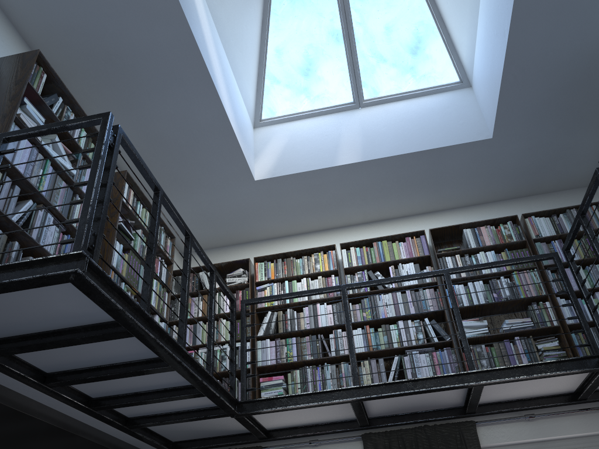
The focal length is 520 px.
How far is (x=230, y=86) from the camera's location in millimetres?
4586

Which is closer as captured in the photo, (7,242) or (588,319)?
(7,242)

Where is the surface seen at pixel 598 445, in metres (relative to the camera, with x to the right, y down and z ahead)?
(2.41, 1.95, 4.18)

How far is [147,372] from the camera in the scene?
9.89ft

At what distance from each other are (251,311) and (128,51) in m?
2.62

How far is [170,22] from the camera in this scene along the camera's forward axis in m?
3.54

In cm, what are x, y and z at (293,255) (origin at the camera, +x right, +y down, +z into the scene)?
(-6, 54, 537)

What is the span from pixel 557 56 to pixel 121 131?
3287 millimetres

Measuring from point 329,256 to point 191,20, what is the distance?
8.63 ft

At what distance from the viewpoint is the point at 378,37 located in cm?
497

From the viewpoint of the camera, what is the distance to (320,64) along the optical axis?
16.7ft

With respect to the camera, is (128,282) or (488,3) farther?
(488,3)

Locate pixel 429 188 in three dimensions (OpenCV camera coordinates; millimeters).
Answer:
(1318, -154, 5249)

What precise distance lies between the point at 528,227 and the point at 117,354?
3.88 metres

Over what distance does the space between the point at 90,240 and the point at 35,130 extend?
80cm

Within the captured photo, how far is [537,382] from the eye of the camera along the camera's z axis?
12.9 feet

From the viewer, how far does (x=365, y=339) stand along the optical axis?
15.2 feet

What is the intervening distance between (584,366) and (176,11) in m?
3.68

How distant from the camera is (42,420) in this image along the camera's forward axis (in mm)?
3264

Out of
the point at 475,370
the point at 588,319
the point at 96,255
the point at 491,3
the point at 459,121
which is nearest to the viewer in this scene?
the point at 96,255

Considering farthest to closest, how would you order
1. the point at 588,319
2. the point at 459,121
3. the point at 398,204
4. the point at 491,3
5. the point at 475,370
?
the point at 398,204 → the point at 459,121 → the point at 588,319 → the point at 491,3 → the point at 475,370

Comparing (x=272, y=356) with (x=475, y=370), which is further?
(x=272, y=356)

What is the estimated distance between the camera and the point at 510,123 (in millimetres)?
4564
